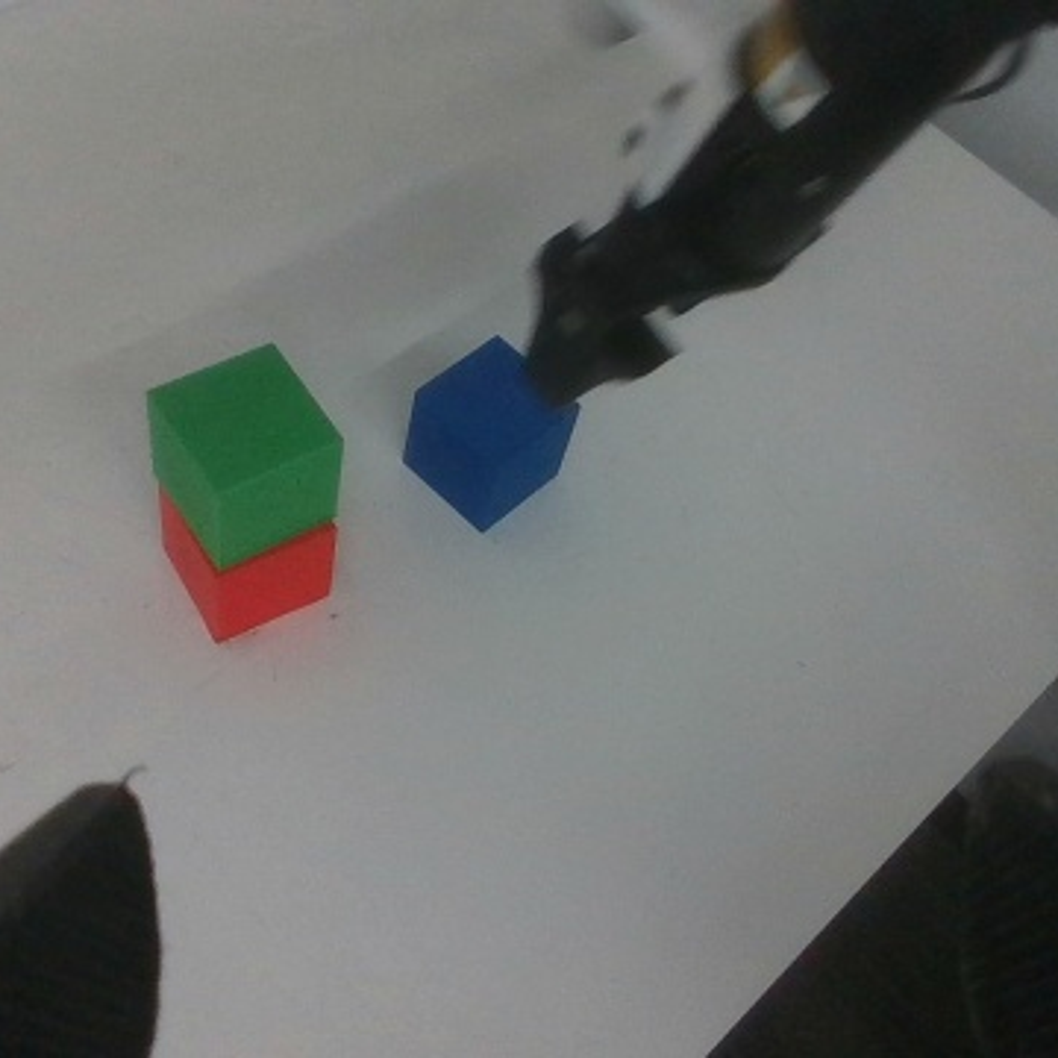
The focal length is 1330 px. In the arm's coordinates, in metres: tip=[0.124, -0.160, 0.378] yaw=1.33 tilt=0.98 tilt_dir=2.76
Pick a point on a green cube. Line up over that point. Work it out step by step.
Green cube: pixel (248, 442)
Spot straight below the gripper: below the image
Error right in the image ~ -0.047 m
Error up in the image ~ 0.234 m
Image right, in the arm's axes = (cos(yaw), sin(yaw)) = (cos(1.33), sin(1.33)) = (0.238, 0.971)
Image up, in the arm's axes = (-sin(yaw), cos(yaw)) = (-0.971, 0.238)
Move = error right * image right + error up * image up = -0.047 * (0.238, 0.971) + 0.234 * (-0.971, 0.238) = (-0.238, 0.010) m
Target = tip + move = (0.124, -0.160) + (-0.238, 0.010) = (-0.114, -0.150) m
Length of the move = sqrt((-0.238)**2 + 0.010**2) = 0.238 m
Lined up already (within 0.02 m)? 0.238 >= 0.02, so no
